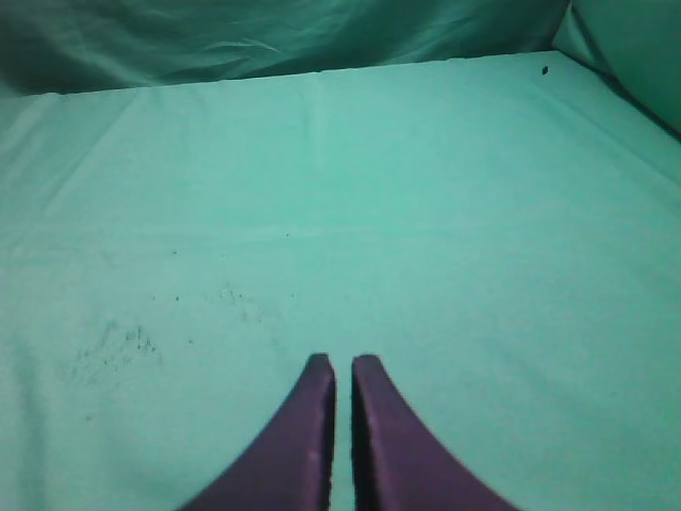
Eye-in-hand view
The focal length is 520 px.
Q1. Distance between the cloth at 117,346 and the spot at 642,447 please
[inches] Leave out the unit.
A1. 11.2

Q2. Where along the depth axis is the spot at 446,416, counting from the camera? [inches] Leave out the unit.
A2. 10.1

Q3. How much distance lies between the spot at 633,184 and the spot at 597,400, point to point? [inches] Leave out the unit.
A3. 8.1

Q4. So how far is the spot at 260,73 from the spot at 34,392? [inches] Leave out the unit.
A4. 20.0

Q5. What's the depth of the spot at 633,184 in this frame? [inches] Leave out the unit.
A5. 15.5

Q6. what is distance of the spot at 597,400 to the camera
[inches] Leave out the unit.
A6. 10.1

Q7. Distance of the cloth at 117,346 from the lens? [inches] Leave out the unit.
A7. 12.5

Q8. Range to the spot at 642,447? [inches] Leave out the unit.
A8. 9.3

